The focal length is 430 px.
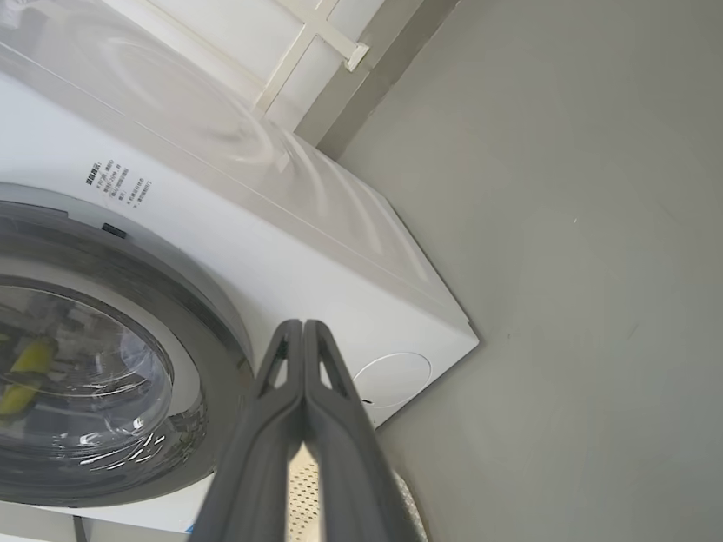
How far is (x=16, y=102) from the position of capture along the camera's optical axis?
254mm

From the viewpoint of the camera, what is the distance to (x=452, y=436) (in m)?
0.557

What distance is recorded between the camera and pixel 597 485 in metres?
0.431

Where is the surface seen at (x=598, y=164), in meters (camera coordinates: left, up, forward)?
(-0.286, 0.131, 0.561)

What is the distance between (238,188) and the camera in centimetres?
37.7

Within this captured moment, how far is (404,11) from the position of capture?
3.122ft

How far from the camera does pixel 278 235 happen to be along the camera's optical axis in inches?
15.06

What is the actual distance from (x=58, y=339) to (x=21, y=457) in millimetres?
184

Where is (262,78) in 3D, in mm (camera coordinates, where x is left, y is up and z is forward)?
(242, 480, 1009)

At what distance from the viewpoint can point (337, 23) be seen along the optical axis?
1041 millimetres

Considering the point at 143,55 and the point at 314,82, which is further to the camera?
the point at 314,82

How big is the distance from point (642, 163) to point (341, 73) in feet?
2.446

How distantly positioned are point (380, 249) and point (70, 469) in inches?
18.48

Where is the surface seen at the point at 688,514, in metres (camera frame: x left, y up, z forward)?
(-0.263, -0.197, 0.378)

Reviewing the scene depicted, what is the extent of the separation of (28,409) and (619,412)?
627 millimetres

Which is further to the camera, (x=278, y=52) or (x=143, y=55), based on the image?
(x=278, y=52)

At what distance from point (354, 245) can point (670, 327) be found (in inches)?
12.20

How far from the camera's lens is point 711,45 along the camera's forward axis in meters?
0.516

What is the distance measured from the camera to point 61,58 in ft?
1.016

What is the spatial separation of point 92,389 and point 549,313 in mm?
540

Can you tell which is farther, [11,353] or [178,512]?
[178,512]

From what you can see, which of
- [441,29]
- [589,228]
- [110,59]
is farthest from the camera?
[441,29]

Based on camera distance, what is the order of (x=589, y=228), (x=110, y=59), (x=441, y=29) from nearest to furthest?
(x=110, y=59) → (x=589, y=228) → (x=441, y=29)
